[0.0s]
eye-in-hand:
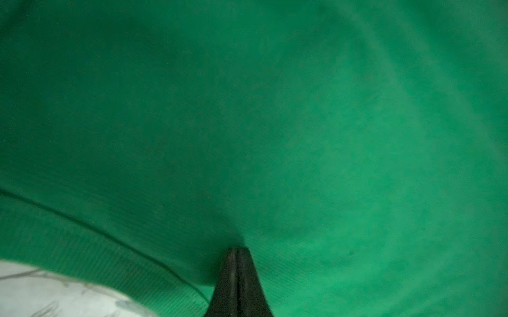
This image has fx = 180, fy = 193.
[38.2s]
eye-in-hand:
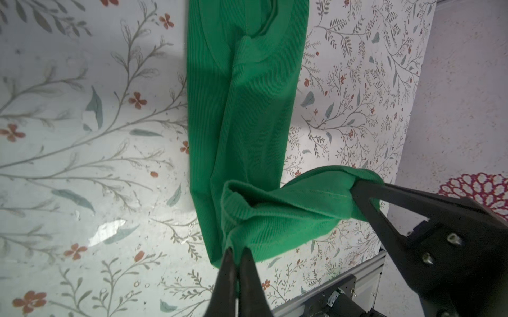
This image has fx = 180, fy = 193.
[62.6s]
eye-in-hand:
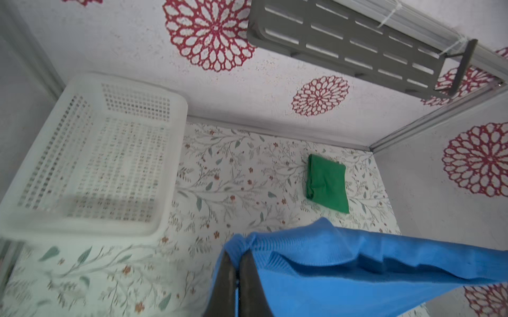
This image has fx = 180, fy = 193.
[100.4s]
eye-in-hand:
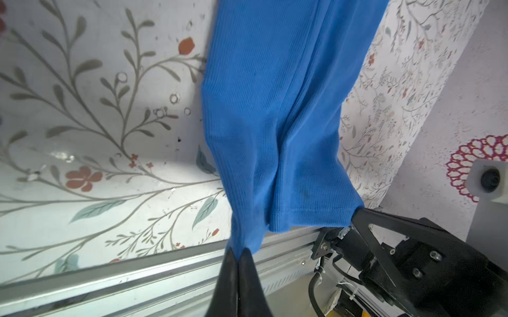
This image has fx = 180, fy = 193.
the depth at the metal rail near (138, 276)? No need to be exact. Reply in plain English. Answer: It's roughly 151 mm from the lens.
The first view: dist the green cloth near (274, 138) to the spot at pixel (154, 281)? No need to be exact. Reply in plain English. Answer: Approximately 88 mm.
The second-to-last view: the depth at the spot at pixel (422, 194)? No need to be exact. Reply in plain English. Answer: About 679 mm from the camera.
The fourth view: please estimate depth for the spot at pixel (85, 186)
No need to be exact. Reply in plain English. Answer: That's 107 mm.
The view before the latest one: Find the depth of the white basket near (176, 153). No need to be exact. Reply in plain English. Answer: Maybe 422 mm.
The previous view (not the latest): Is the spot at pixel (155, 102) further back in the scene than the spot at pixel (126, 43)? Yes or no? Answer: Yes.
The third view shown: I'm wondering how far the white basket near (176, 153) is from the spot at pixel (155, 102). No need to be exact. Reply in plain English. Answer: Roughly 172 mm in a straight line.
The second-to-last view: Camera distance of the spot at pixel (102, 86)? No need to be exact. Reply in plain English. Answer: It's 447 mm away.
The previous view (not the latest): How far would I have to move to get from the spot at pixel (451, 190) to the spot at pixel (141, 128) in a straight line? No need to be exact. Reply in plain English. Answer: The distance is about 1031 mm.
